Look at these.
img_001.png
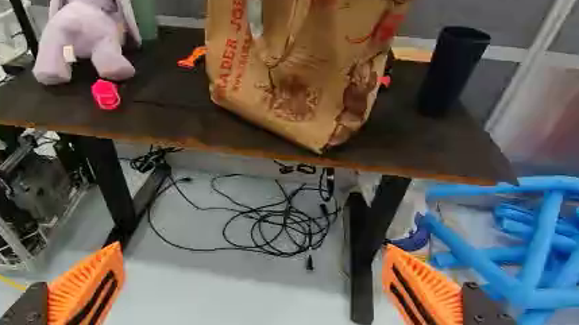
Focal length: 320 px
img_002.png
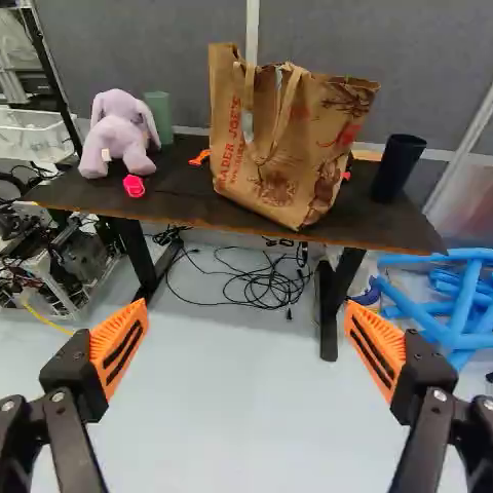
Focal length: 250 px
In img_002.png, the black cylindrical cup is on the right.
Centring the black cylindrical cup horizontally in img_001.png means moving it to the left.
